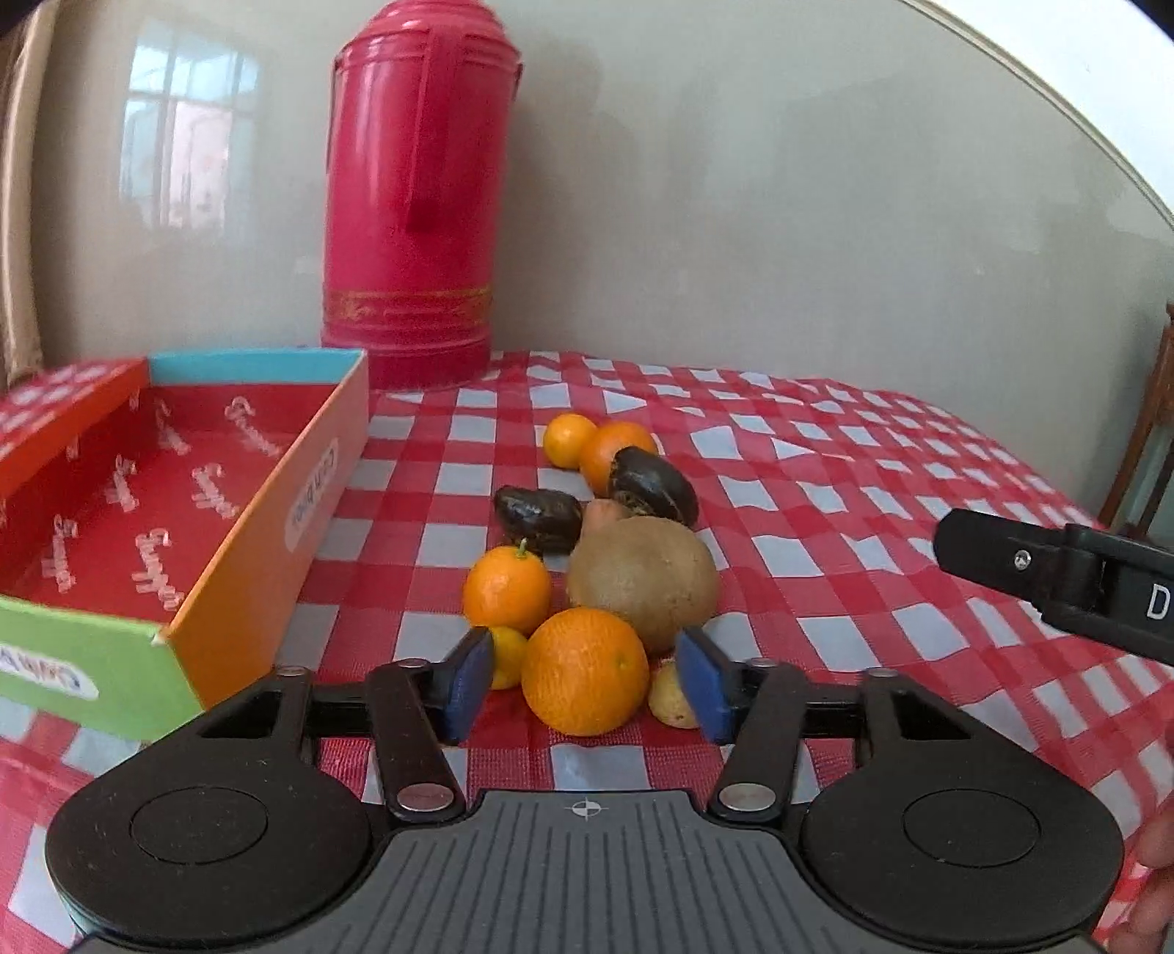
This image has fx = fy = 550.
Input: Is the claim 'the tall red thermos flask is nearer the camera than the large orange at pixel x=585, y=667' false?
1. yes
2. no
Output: 1.
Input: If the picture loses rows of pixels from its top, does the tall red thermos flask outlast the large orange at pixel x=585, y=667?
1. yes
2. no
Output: 2.
